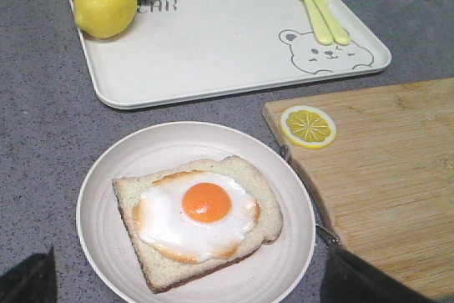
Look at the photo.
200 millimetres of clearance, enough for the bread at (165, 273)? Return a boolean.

true

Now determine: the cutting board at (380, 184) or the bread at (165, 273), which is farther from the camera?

the cutting board

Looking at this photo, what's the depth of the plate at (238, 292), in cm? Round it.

32 centimetres

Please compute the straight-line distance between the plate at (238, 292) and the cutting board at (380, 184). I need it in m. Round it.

0.18 metres

